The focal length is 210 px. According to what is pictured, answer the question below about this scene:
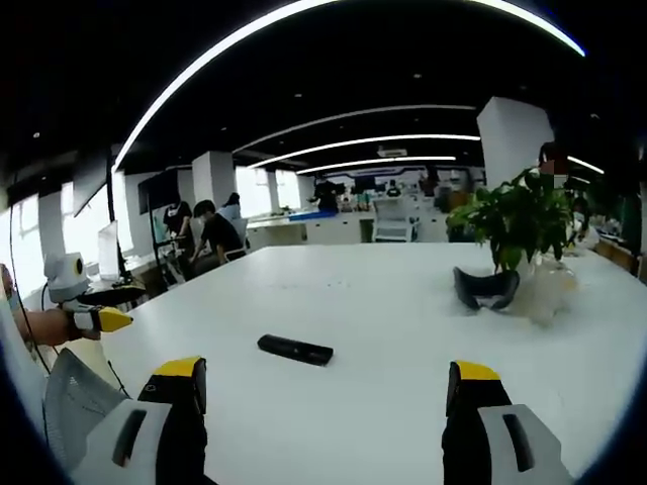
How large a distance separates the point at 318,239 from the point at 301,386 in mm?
2753

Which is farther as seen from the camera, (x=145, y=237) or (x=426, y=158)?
(x=426, y=158)

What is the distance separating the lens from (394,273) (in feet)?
2.264

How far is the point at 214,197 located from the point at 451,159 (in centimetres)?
522.5

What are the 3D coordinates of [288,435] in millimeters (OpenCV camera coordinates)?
(-44, 219, 191)

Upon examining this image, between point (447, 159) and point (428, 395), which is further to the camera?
point (447, 159)

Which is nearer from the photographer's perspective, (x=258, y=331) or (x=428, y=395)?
(x=428, y=395)

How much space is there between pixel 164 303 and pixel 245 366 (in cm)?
52.1

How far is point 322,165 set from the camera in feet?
15.682

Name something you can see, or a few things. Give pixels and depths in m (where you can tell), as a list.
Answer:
- table (404, 303): 0.484 m
- plant (520, 216)
- remote (295, 350): 0.349 m

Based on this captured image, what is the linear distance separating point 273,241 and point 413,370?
124.31 inches

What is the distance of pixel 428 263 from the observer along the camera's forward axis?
0.740 meters

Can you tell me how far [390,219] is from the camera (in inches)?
93.59

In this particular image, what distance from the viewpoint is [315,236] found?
3004 millimetres

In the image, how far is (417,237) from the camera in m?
2.487

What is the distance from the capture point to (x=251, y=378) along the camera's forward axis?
0.297m

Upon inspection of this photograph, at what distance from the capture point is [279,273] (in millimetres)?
825

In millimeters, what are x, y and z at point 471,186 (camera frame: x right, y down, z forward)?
(3248, -1581, 3706)
